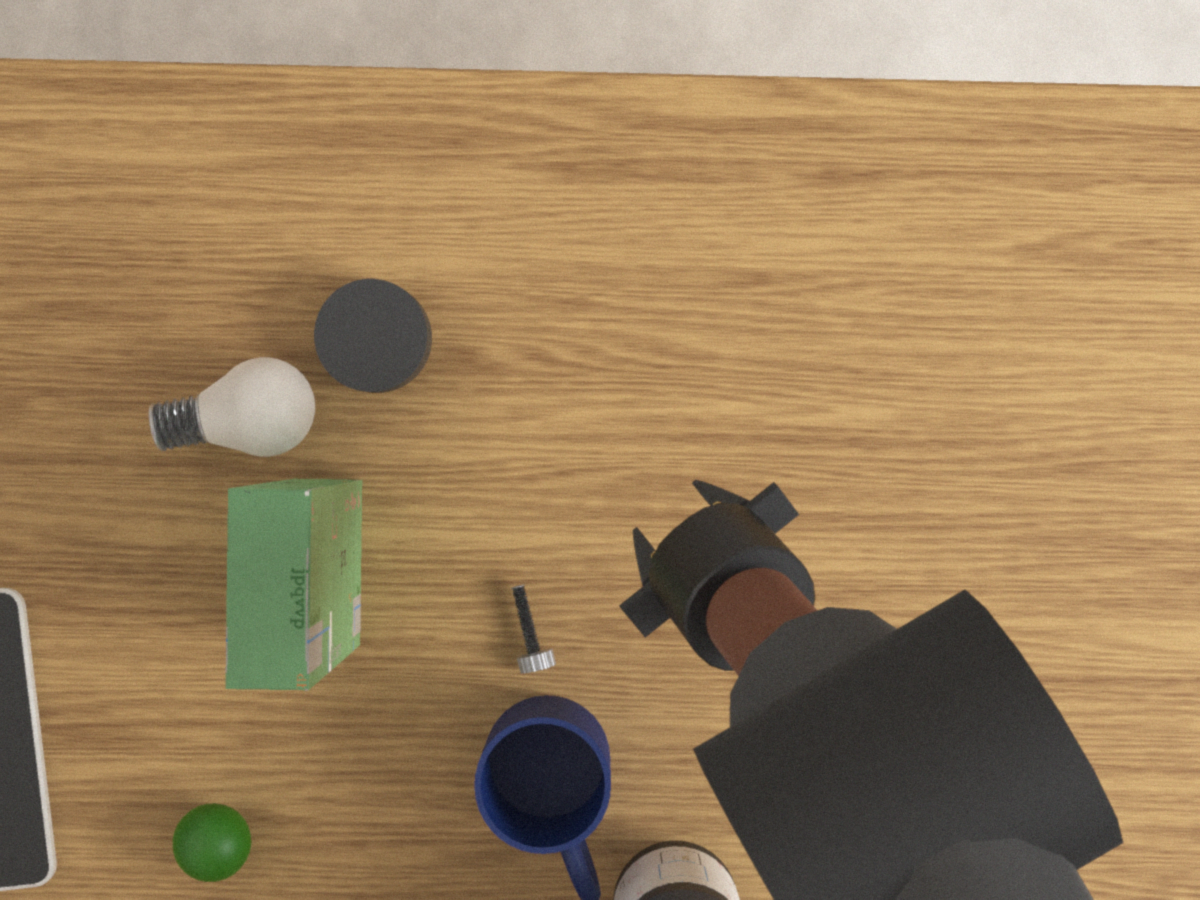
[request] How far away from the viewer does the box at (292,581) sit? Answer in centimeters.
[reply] about 79.1 cm
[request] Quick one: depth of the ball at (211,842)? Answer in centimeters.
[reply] about 92.4 cm
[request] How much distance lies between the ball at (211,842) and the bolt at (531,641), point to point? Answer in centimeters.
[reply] about 19.0 cm
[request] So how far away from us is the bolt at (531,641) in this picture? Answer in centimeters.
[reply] about 94.9 cm
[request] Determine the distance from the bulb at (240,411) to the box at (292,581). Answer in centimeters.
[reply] about 15.0 cm
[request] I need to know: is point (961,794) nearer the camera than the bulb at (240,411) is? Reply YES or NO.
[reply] YES
